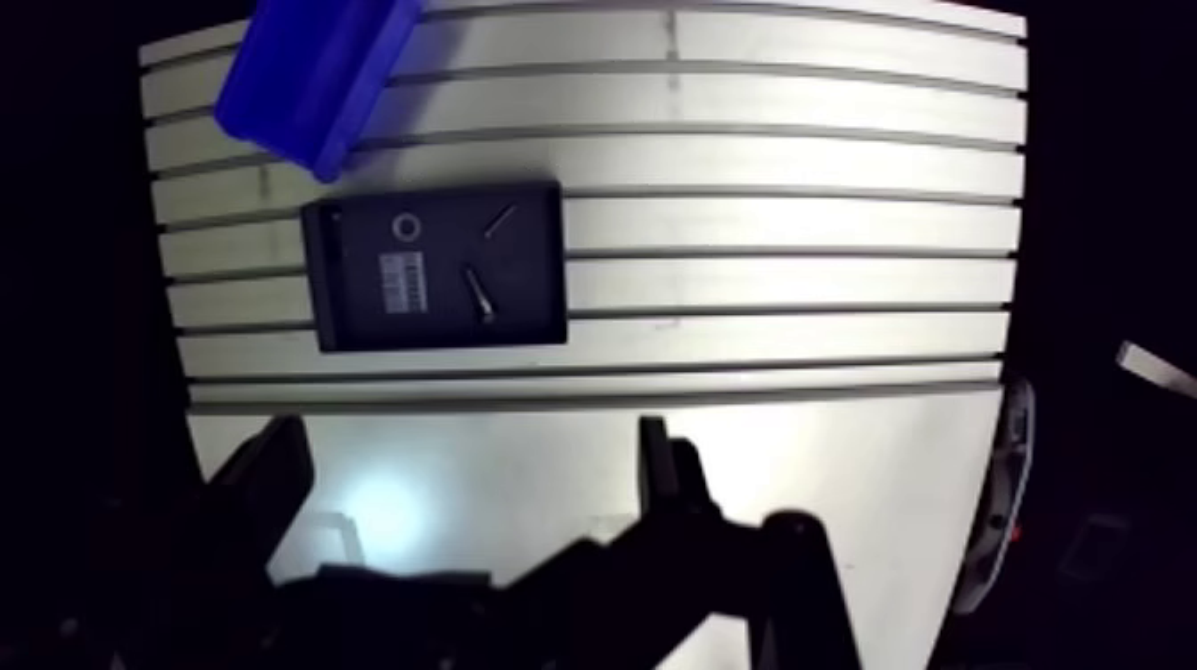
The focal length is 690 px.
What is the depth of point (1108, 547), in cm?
180.8
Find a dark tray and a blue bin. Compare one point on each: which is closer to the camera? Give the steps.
Dark tray: at (396, 245), depth ≈ 53.5 cm
Blue bin: at (317, 54), depth ≈ 48.3 cm
Compare the depths: 48.3 < 53.5
Closer: blue bin
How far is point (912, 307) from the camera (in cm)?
56.6
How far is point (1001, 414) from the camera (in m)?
0.603
